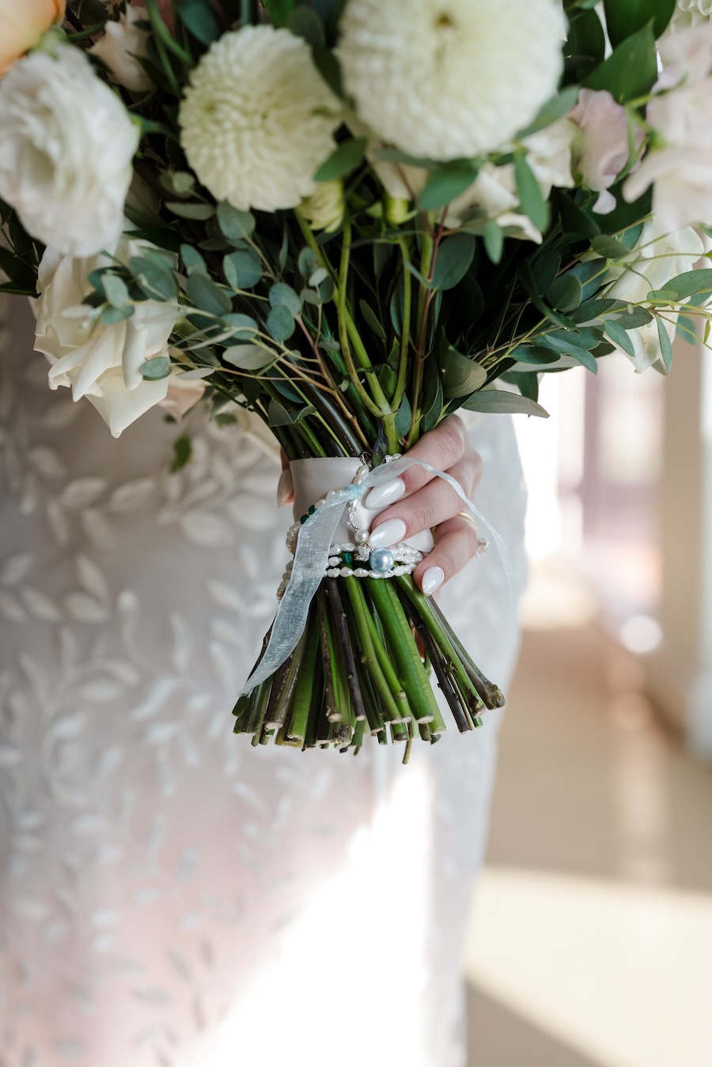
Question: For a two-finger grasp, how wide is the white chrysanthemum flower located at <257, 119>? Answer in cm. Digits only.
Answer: 7.5

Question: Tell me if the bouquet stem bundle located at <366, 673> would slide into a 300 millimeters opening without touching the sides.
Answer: yes

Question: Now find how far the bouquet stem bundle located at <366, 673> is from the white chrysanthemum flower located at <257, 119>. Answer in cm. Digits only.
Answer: 26.6

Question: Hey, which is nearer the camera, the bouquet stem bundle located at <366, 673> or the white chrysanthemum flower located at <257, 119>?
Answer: white chrysanthemum flower

